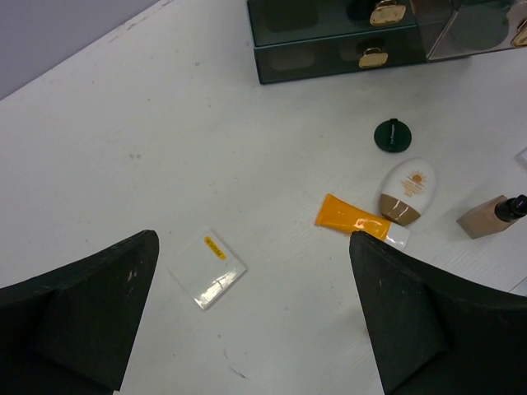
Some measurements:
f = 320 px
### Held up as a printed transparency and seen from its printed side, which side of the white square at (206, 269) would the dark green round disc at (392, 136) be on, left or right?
Right

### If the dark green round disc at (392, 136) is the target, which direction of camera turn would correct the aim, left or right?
Right

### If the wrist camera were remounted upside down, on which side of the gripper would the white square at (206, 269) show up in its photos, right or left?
Right

